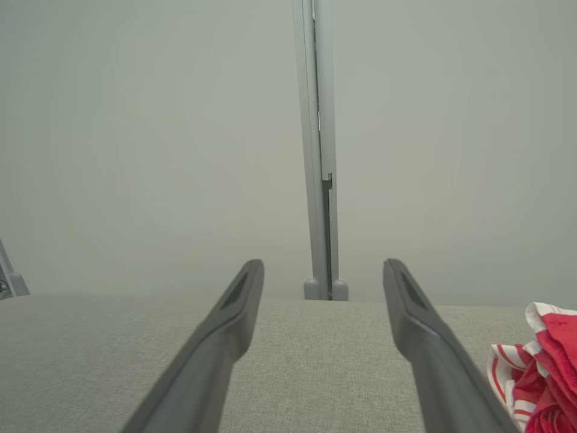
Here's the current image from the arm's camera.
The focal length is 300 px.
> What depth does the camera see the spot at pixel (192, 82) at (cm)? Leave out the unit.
68.9
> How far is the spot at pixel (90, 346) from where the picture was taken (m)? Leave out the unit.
0.350
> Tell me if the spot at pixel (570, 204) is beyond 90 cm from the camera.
No
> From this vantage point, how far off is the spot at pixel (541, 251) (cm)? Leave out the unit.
57.4
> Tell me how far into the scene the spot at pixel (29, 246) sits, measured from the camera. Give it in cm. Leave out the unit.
96.8
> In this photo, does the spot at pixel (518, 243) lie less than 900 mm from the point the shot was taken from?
Yes
